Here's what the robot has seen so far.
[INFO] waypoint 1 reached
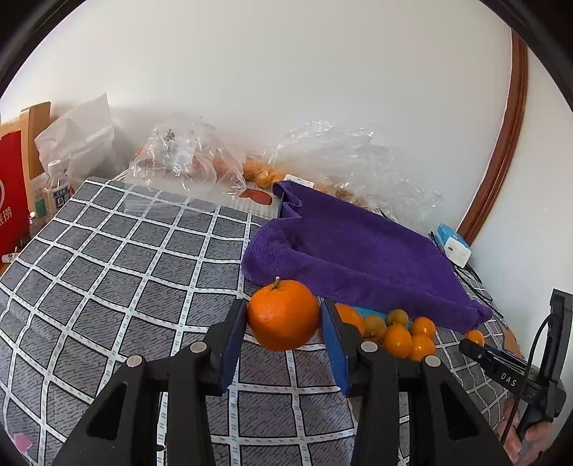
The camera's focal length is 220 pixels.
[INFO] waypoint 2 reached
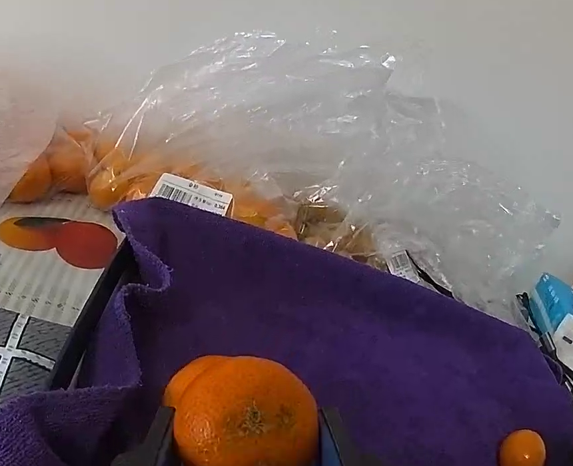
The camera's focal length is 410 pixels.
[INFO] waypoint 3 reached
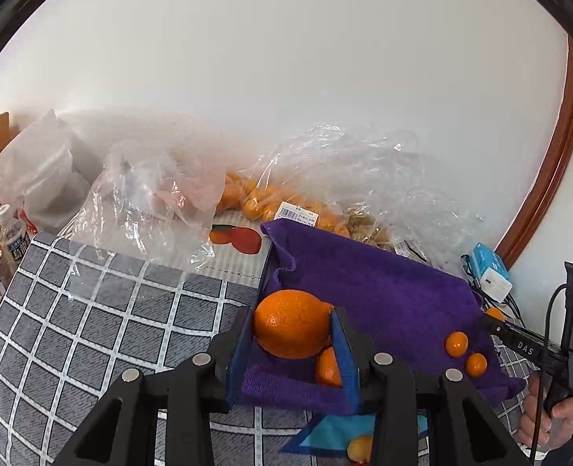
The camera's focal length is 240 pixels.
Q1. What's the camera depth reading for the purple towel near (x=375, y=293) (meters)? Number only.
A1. 0.289

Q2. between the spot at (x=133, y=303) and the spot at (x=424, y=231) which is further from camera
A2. spot at (x=424, y=231)

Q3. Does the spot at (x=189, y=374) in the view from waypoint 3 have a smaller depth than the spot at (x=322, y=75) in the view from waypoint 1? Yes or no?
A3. yes

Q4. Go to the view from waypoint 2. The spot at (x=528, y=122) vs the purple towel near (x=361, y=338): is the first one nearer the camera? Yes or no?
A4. no

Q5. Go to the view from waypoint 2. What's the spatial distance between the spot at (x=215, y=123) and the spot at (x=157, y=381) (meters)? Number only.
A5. 0.218

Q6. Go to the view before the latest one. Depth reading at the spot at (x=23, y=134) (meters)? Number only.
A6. 0.228

